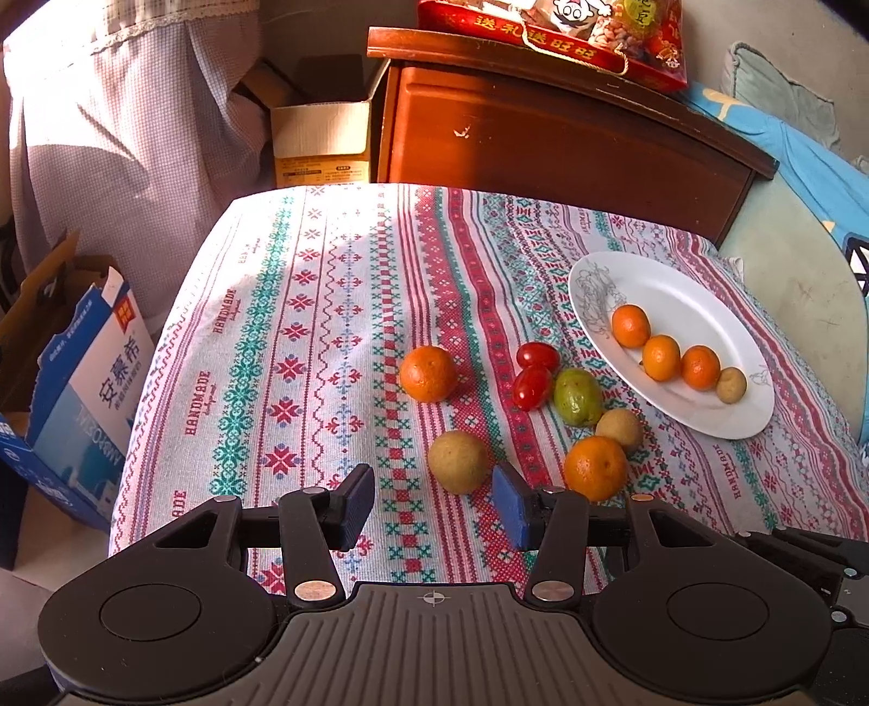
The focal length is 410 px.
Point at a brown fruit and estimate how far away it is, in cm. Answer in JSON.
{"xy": [458, 462], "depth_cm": 17.1}
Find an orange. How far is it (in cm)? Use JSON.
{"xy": [596, 466], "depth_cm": 17.7}
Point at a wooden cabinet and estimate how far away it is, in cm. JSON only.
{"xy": [543, 125], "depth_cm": 32.6}
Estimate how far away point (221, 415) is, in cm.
18.7
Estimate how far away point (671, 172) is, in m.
0.359
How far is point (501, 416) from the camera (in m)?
0.218
